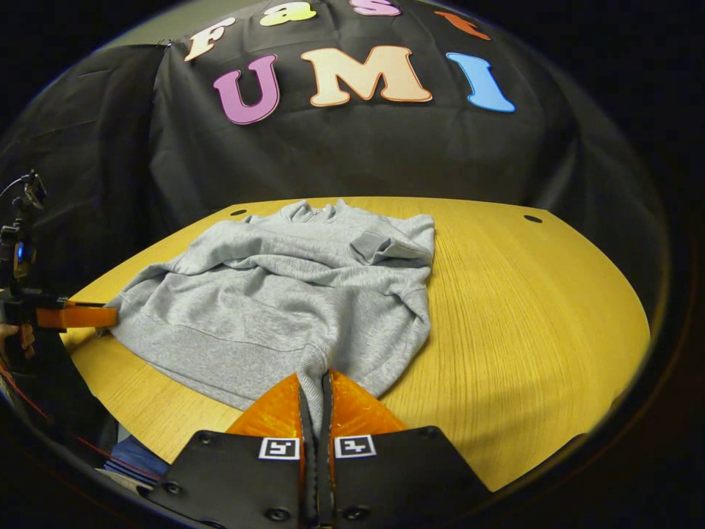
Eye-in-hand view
Tell me the distance from the viewpoint to pixel (x=215, y=209).
86.5 centimeters or so.

I'd like the distance from the camera to pixel (x=478, y=272).
Maybe 29.6 centimeters.

depth of pixel (x=494, y=232)
Estimated at 42.9 centimeters.

How far does the camera sit from pixel (x=378, y=297)?
It's roughly 24.0 centimeters from the lens.

Does the camera see pixel (x=259, y=288) at a greater distance than pixel (x=228, y=164)? Yes or no?
No.

For this image, determine the depth of pixel (x=474, y=272).
It's about 29.6 centimeters away.

